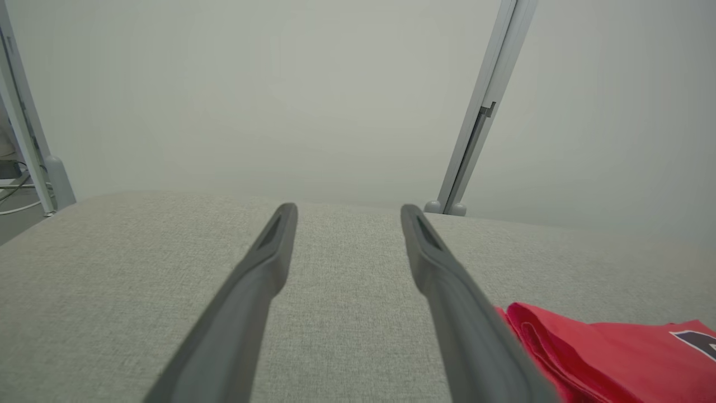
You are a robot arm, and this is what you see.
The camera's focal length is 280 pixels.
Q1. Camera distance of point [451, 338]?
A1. It's about 6.4 cm away.

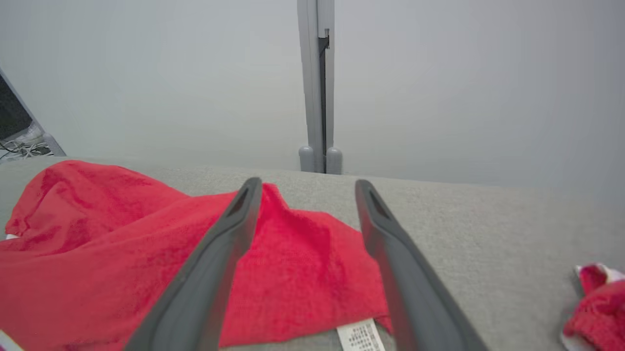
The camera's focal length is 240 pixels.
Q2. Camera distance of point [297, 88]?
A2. It's about 52.6 cm away.

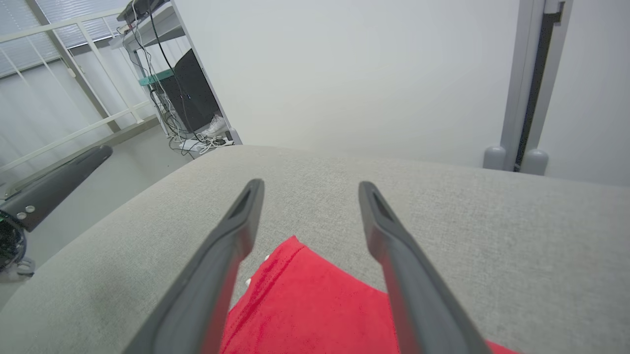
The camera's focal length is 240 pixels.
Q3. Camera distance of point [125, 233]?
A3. It's about 35.4 cm away.

